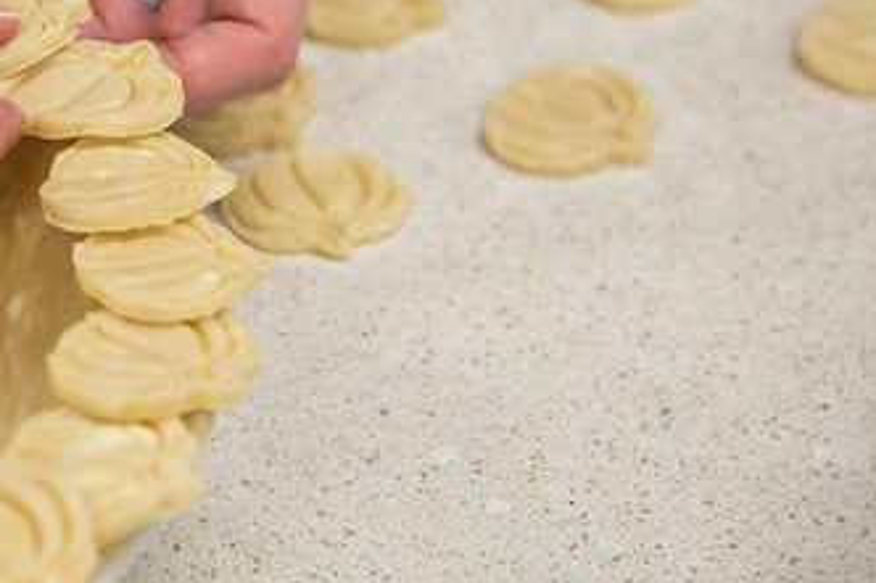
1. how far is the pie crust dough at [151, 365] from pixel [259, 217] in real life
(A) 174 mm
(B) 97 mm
A
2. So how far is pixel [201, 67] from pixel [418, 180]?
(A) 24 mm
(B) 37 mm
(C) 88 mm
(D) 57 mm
C
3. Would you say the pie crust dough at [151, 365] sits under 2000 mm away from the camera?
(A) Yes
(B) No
A
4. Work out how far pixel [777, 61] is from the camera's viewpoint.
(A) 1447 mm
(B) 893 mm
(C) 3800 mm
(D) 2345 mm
B
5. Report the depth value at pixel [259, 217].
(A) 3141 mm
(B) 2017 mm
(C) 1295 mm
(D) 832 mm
D
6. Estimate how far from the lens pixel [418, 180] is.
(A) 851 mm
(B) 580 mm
A
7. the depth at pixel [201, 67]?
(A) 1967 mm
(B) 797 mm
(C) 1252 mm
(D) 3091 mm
B
